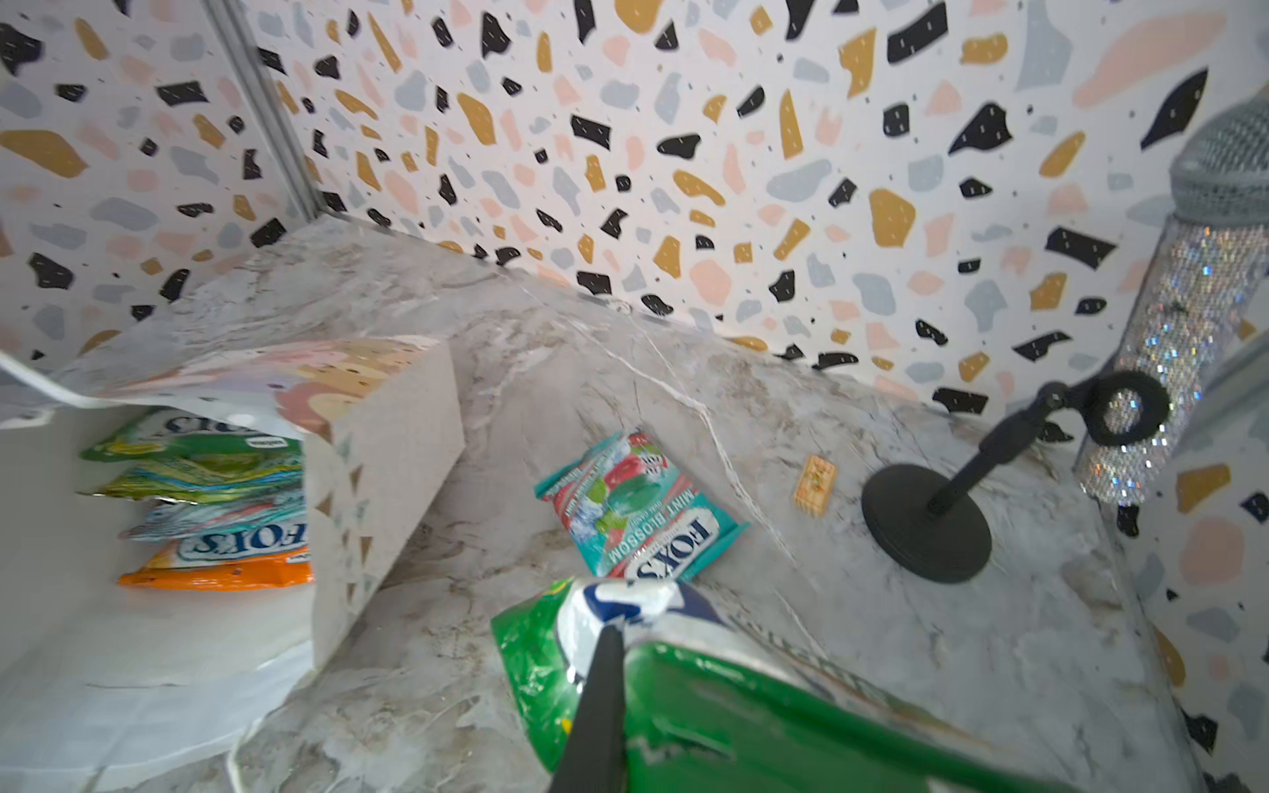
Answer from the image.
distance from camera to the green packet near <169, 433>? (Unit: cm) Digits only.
30.0
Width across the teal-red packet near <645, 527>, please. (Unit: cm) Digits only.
14.2
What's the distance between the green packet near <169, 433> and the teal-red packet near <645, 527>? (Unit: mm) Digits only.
347
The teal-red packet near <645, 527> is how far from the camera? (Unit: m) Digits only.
0.383
